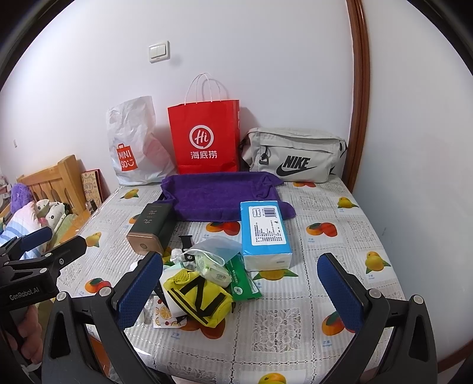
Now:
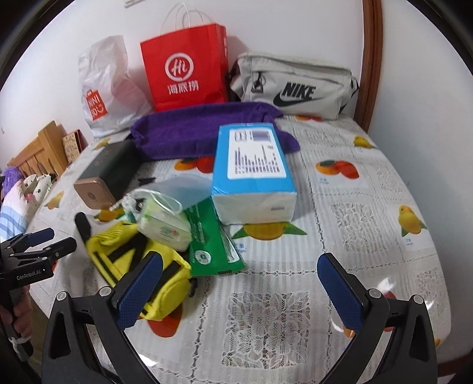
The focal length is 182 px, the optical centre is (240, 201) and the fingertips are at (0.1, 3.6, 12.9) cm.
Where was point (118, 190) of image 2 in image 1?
[164, 243]
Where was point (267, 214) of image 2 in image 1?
[273, 265]
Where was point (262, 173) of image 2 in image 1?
[272, 241]
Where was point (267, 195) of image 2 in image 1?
[274, 255]
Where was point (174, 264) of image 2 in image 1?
[221, 294]
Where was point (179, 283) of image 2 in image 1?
[226, 305]
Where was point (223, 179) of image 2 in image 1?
[249, 245]
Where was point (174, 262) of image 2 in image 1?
[221, 293]
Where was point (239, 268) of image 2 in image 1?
[258, 296]
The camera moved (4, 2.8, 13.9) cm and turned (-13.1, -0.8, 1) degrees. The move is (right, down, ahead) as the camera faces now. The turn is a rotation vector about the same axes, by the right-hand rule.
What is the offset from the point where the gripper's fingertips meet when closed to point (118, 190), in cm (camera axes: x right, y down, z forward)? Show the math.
Same point in image 1: (164, 243)
Lens distortion: too large to triangulate
Estimated depth ≈ 25.4 cm
Right of the camera ≈ -20.2 cm
Down from the camera ≈ -1.8 cm
Offset = (right, down, depth) − fingertips = (-20.2, -1.8, 25.4) − (0.1, 3.6, 12.9) = (-20.3, -5.4, 12.5) cm
Would the fingertips close on that exact spot? no
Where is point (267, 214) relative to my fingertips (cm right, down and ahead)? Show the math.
Same point in image 1: (273, 265)
Lens distortion: small
With the camera's turn undone = (273, 265) rotated by (13.1, 0.8, -1) degrees = (275, 221)
Parallax in x = 275 − 267 = 8 px, too small to triangulate
Estimated depth ≈ 20.6 cm
Right of the camera = (x − centre x) × depth / focal length = (267 − 240) × 20.6 / 182 = 3.1 cm
Down from the camera = (y − centre y) × depth / focal length = (214 − 201) × 20.6 / 182 = 1.5 cm
Offset = (right, down, depth) − fingertips = (3.1, 1.5, 20.6) − (0.1, 3.6, 12.9) = (3.0, -2.1, 7.7) cm
Would the fingertips close on that exact spot? no
